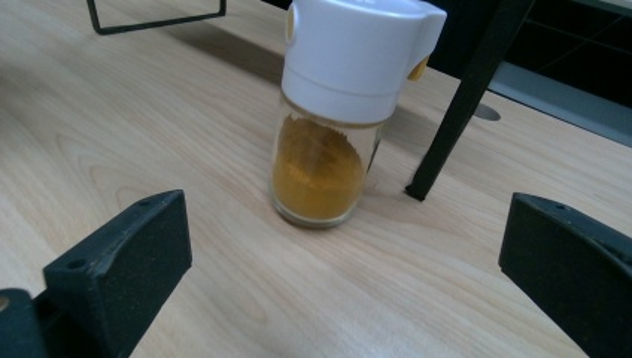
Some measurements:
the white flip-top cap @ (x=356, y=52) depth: 16.9 centimeters
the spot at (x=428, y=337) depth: 19.1 centimeters
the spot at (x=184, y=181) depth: 25.3 centimeters
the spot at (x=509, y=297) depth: 22.4 centimeters
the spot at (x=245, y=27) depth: 55.6 centimeters
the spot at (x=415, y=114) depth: 41.5 centimeters
